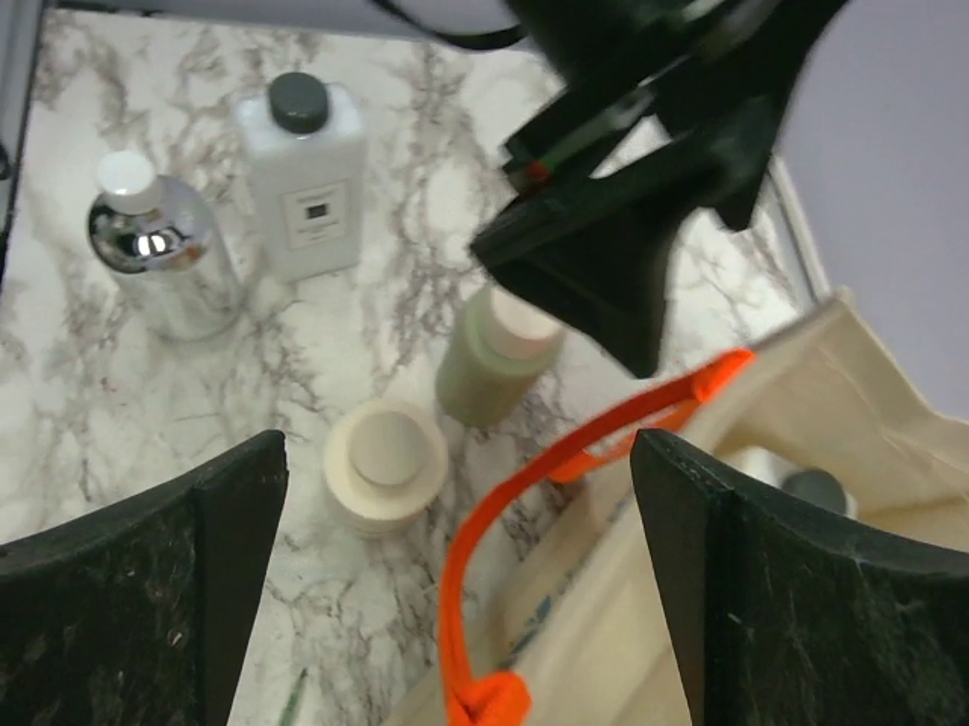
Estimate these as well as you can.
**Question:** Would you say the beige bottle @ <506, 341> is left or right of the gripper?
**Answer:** right

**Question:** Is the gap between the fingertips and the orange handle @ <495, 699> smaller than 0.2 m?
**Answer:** Yes.

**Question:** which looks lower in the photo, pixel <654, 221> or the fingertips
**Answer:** The fingertips.

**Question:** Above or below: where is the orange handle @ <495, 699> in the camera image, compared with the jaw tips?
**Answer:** Below.

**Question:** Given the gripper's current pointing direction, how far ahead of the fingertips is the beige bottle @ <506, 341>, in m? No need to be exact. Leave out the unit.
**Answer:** 0.16

